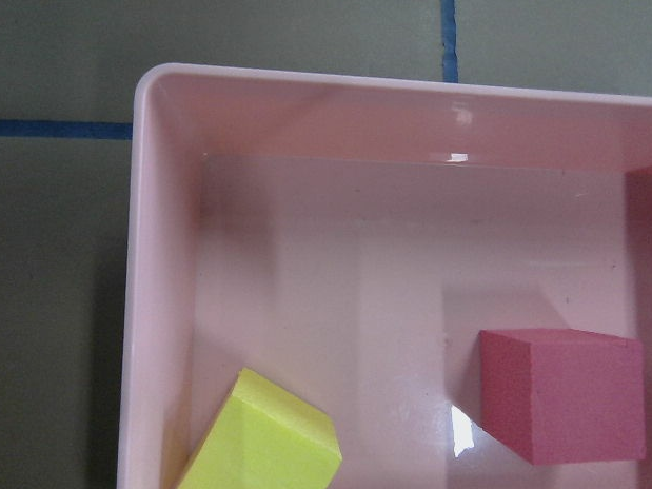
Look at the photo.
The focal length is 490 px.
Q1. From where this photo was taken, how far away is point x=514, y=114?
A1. Roughly 23.2 centimeters.

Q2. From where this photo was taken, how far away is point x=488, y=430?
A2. Roughly 29.6 centimeters.

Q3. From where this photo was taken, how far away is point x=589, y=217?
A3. Roughly 32.3 centimeters.

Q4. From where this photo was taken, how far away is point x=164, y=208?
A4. Roughly 22.8 centimeters.

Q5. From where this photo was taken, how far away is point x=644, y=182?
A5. Roughly 32.9 centimeters.

